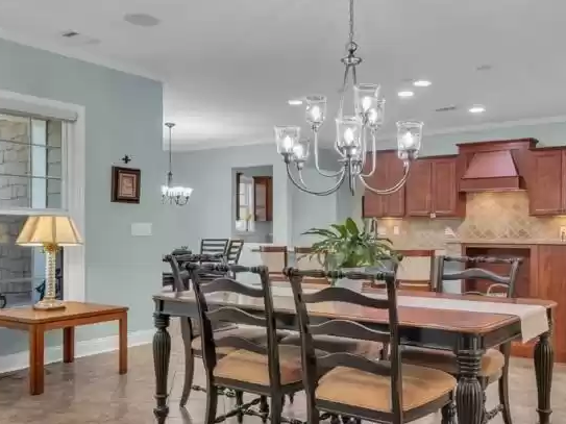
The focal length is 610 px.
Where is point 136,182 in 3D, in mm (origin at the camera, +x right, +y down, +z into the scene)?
(-1307, -260, 5544)

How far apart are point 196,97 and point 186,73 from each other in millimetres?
1045

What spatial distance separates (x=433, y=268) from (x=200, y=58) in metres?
2.63

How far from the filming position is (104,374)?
14.7ft

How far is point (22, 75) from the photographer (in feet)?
15.6

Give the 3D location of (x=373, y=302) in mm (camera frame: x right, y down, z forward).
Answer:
(329, 328, 2187)

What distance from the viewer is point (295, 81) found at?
19.4 feet

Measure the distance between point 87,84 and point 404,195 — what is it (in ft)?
16.6

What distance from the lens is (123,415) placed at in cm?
350

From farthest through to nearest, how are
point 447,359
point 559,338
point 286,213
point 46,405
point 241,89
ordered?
point 286,213 → point 241,89 → point 559,338 → point 46,405 → point 447,359

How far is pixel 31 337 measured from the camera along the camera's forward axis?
3.94 m

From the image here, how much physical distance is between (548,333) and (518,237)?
5.50 m

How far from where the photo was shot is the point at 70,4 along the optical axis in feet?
13.1

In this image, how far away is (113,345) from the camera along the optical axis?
5.40 m

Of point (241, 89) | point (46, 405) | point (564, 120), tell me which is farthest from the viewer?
point (564, 120)

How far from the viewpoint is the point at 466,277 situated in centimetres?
325

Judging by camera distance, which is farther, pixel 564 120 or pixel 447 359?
pixel 564 120

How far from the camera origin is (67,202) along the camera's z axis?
5.12 m

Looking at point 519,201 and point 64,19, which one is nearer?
point 64,19

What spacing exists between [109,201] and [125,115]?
31.2 inches

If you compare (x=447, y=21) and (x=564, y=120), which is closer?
(x=447, y=21)

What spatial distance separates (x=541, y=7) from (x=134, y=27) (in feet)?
9.06

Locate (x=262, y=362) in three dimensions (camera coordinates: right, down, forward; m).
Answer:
(-0.10, 0.70, 2.86)
